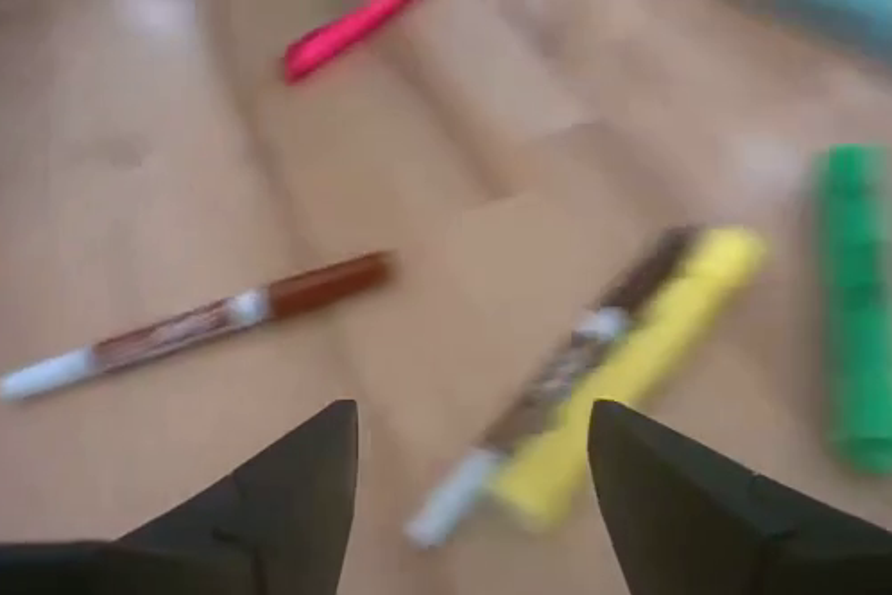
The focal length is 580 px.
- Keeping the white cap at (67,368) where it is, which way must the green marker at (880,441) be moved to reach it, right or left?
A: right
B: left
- B
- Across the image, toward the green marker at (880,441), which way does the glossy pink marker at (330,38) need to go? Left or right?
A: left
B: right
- B
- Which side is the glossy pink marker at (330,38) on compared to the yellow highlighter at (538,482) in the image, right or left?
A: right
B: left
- B
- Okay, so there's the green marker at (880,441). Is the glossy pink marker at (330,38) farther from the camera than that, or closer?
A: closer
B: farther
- B
